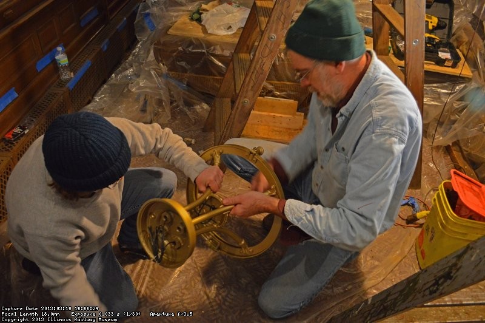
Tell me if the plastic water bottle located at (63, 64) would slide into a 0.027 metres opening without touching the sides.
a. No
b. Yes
a
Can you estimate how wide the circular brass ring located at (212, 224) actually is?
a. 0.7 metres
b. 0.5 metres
b
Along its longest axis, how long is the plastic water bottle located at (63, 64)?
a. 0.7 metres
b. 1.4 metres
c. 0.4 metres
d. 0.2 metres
d
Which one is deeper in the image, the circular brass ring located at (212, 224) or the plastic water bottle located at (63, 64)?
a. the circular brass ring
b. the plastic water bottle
b
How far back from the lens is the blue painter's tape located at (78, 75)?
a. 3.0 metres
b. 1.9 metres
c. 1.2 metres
a
